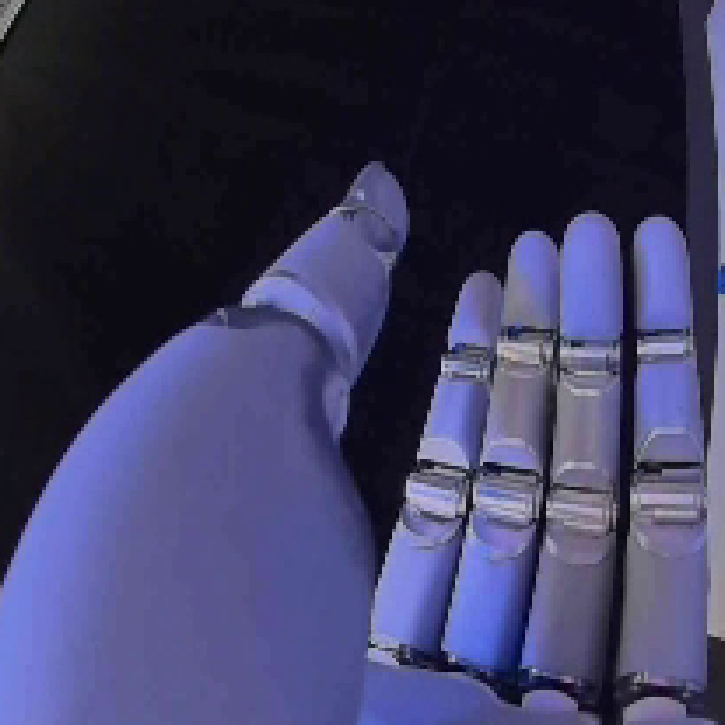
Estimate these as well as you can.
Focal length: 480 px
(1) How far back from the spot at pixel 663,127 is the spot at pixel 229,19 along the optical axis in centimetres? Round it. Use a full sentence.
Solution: The depth gap between the spot at pixel 663,127 and the farther spot at pixel 229,19 is 22 cm.
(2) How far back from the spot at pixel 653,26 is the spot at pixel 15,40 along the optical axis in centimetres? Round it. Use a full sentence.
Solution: The depth gap between the spot at pixel 653,26 and the farther spot at pixel 15,40 is 49 cm.
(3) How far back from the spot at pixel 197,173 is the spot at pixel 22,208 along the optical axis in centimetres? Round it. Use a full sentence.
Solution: The depth gap between the spot at pixel 197,173 and the farther spot at pixel 22,208 is 12 cm.
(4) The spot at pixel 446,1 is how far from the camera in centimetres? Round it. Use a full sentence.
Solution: Judging by eye, the spot at pixel 446,1 is 69 cm from the camera.
